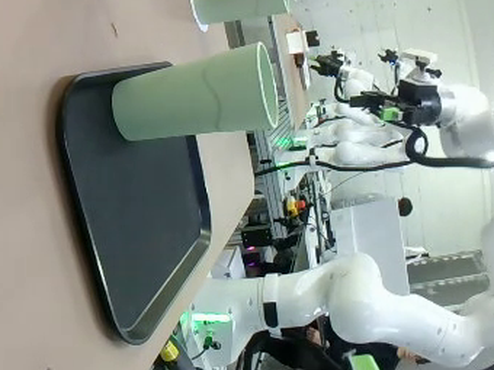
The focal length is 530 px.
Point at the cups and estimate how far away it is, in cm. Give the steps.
Pixel: (195, 97)
Edges: (112, 110), (274, 85)
Span in pixels = sqrt((274 - 112)^2 + (110 - 85)^2) = 164 px
Actual span: about 16.8 cm
Depth = focal length * actual span / span in pixels = 530 * 16.8 / 164 = 54.3 cm
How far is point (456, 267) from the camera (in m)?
5.365
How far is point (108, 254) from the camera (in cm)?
48.2
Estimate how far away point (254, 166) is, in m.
2.437
